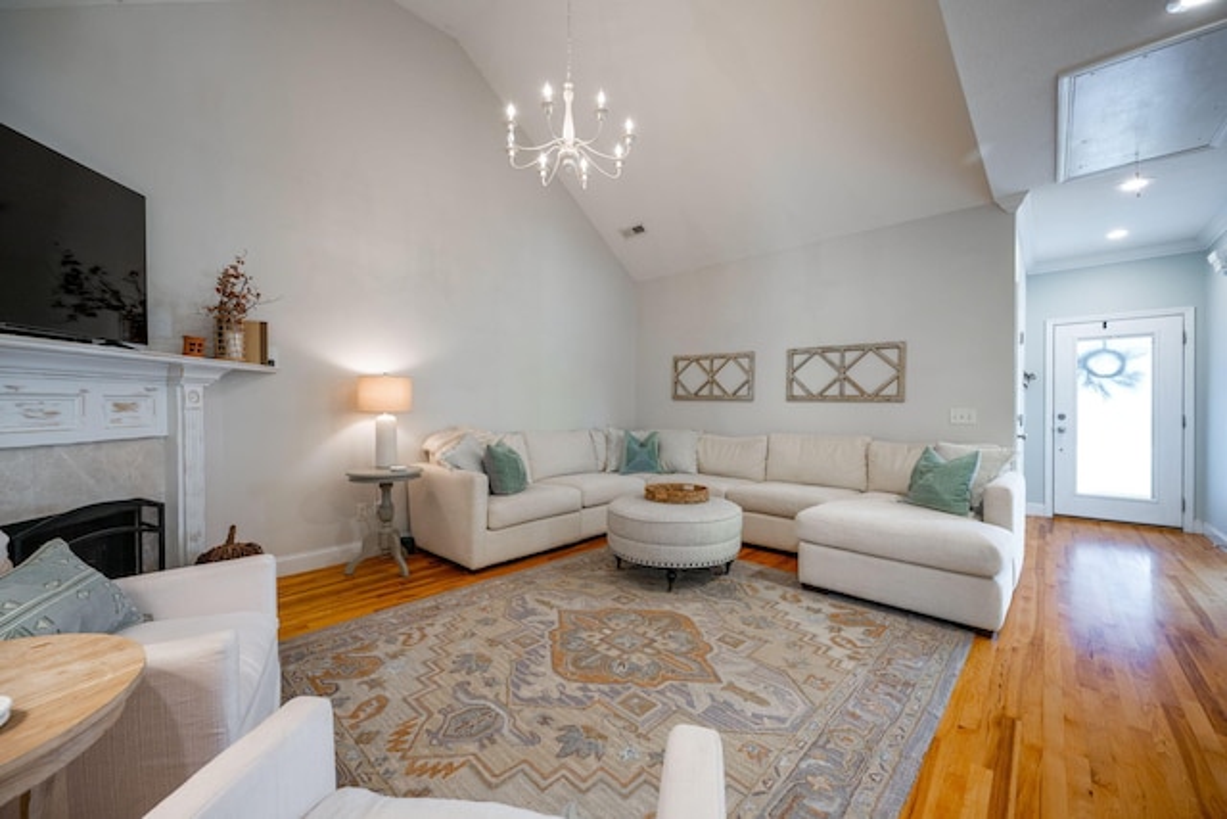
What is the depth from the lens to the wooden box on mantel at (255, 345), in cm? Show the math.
Opposite edges: (256, 320), (255, 363)
Physical span across the view ≈ 24.9 cm
Apparent span = √((256 - 255)² + (363 - 320)²) = 43 px
Focal length ≈ 490 px
Distance = focal length · physical span / apparent span = 490 · 24.9 / 43 = 283.7 cm
